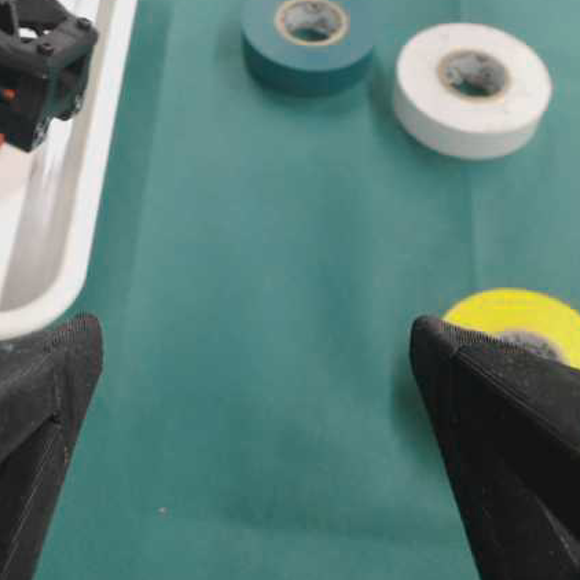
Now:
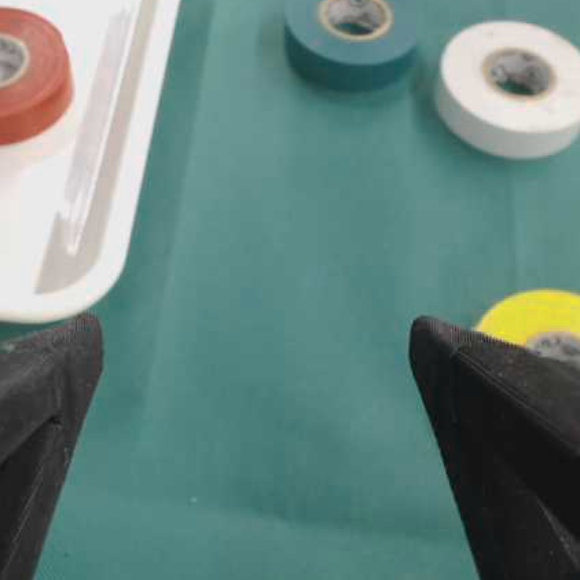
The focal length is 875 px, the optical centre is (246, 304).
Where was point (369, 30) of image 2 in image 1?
[325, 36]
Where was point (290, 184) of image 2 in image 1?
[251, 191]
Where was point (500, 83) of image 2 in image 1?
[456, 85]
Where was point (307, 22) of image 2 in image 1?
[263, 30]
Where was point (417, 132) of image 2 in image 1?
[375, 136]
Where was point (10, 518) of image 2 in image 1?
on the gripper
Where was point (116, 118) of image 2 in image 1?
[74, 131]
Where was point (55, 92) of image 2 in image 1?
hidden
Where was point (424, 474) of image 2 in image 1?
[390, 475]
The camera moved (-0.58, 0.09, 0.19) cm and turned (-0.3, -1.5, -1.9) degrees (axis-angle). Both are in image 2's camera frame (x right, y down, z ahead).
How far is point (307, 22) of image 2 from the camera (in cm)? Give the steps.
Match in image 1: (263, 30)
Lens distortion: small
Corrected for the turn = (263, 30) rotated by (0.3, 1.5, 1.9) degrees = (295, 26)
Disparity in x = 295 − 307 = -12 px
Pixels from centre = 295 − 246 = 49 px
Depth = (focal length × move right − pixels from centre × move ahead) ÷ disparity = (875 × (-0.58) − 49 × 0.19) ÷ (-12) = (-507.5 − 9.31) ÷ (-12) = -516.81 ÷ (-12) = 43.1 cm
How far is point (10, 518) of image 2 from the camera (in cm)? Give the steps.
Match in image 1: it moves with the camera, so can't triangulate
Depth by eye ≈ 13.0 cm
